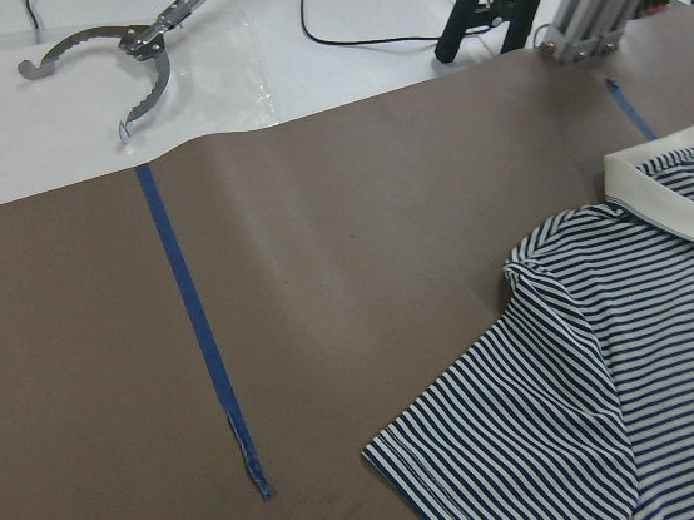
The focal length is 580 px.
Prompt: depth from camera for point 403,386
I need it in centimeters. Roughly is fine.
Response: Estimated at 37 cm.

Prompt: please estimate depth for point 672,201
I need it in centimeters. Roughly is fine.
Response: I'd say 44 cm.

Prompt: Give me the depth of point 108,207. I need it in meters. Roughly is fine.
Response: Maybe 0.42 m.

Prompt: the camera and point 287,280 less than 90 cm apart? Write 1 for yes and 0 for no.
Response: 1

